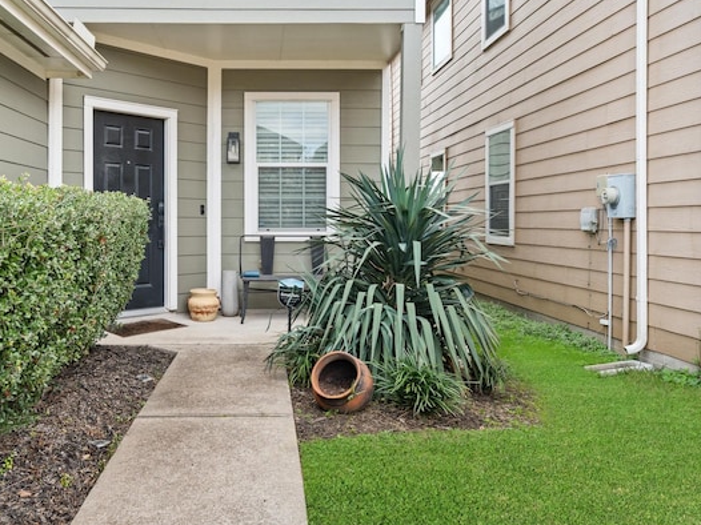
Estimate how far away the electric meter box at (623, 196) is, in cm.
415.6
